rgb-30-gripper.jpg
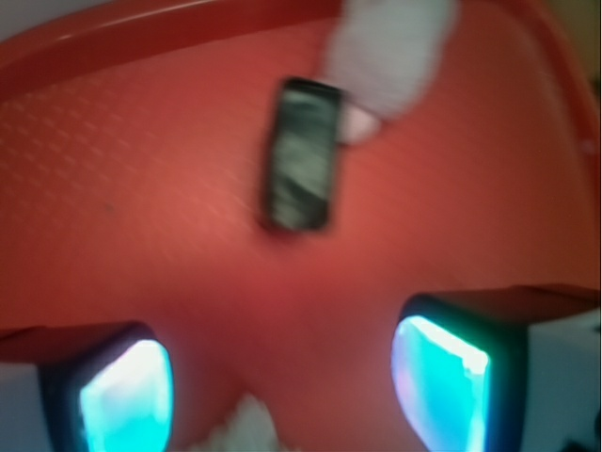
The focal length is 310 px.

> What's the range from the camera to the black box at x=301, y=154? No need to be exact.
Roughly 9 centimeters.
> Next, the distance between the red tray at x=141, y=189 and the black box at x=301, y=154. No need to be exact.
The distance is about 7 centimeters.
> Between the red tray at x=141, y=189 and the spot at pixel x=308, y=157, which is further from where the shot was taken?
The red tray at x=141, y=189, by depth.
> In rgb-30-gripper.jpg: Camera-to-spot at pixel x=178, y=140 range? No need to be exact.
About 13 centimeters.
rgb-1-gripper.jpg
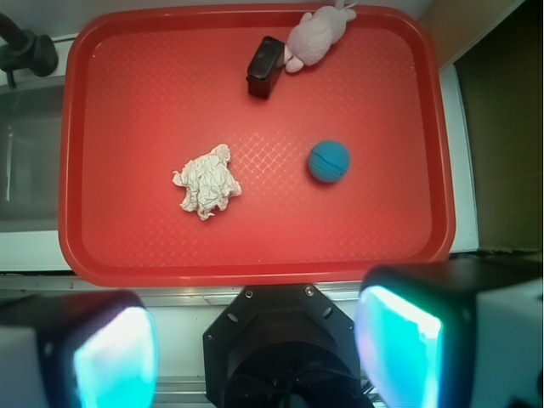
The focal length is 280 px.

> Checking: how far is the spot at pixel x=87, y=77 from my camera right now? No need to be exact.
The spot at pixel x=87, y=77 sits about 29 centimeters away.
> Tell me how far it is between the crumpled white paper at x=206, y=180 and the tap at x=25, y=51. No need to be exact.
Roughly 24 centimeters.
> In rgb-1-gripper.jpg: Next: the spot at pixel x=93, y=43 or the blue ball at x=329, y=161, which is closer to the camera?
The blue ball at x=329, y=161 is closer to the camera.
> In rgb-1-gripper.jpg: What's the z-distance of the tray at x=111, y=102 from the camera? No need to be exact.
Estimated at 29 centimeters.
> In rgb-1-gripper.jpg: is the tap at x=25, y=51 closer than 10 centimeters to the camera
no
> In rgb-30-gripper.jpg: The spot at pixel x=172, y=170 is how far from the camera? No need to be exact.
12 centimeters, roughly.
